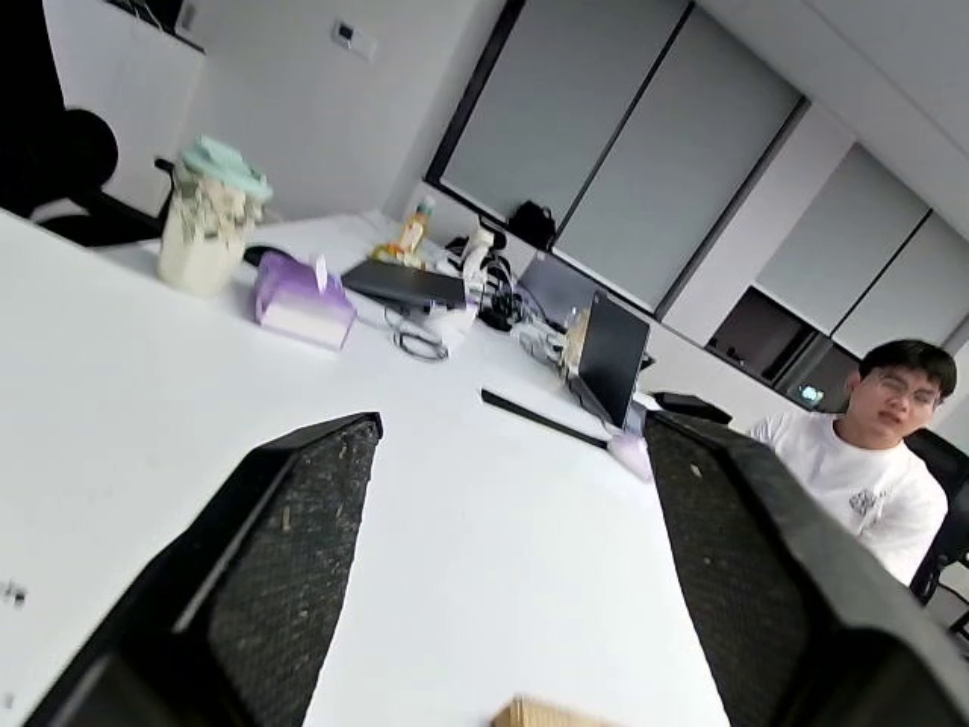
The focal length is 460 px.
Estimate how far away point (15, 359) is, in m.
0.30
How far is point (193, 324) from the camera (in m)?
0.45
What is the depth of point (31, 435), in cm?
26.2
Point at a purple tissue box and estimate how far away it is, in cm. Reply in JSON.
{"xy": [294, 309], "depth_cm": 52.8}
